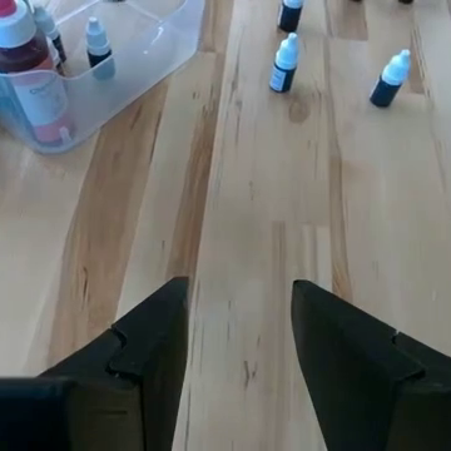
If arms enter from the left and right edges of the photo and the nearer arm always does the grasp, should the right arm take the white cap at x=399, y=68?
Yes

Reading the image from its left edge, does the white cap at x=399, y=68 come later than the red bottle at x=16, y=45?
Yes

